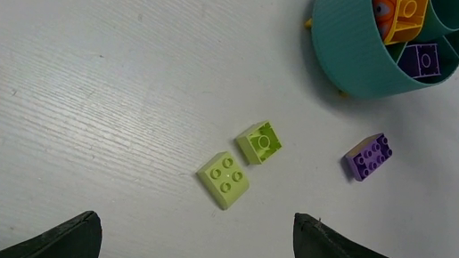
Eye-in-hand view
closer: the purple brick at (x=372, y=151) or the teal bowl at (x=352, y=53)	teal bowl
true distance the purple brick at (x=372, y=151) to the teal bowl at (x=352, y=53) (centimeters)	13
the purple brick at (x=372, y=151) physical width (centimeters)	3
